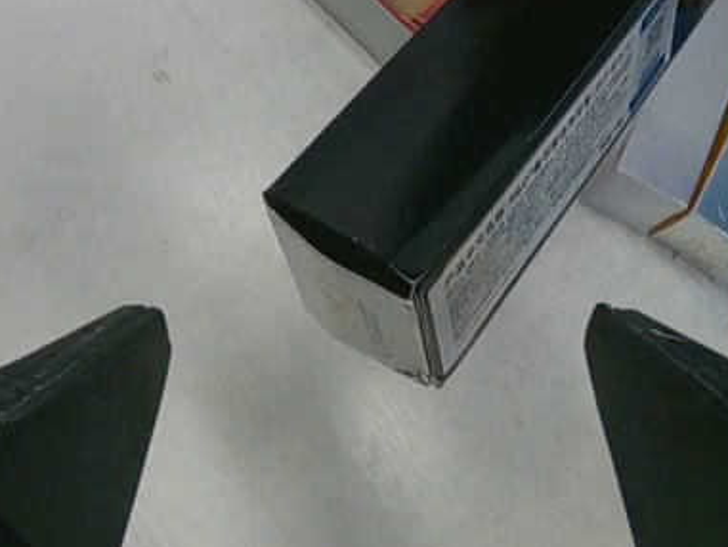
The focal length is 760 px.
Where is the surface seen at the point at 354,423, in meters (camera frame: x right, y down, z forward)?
(-0.004, 0.065, 0.333)

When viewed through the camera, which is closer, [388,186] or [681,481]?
[681,481]

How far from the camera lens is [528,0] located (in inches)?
6.42

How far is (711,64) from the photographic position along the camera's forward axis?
1.165 feet

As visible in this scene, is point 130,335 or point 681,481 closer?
point 681,481

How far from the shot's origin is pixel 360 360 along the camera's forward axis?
1.113ft

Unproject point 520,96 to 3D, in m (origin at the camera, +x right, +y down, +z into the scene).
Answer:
(0.032, -0.036, 0.151)

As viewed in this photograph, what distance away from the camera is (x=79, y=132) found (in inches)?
13.62

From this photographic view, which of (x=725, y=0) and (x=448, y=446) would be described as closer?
(x=448, y=446)

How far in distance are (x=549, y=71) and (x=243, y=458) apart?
226 mm

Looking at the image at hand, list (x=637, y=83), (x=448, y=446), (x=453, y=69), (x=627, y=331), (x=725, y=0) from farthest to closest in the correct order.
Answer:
(x=725, y=0)
(x=448, y=446)
(x=637, y=83)
(x=453, y=69)
(x=627, y=331)

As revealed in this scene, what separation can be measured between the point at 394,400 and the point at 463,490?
1.90 inches

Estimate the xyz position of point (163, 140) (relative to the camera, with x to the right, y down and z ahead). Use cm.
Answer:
(-9.4, -6.2, 35.1)

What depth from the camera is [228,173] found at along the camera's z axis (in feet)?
1.153

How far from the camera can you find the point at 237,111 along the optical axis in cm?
36.0

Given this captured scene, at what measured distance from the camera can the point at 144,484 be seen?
31.5 cm

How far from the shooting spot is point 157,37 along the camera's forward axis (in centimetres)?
36.3

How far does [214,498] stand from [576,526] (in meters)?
0.157

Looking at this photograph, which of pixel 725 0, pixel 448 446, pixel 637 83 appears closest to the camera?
pixel 637 83

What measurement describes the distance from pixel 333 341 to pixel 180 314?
68 mm

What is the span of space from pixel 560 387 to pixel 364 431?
0.094 m

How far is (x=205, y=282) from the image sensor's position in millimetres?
338

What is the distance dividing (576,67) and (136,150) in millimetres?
246
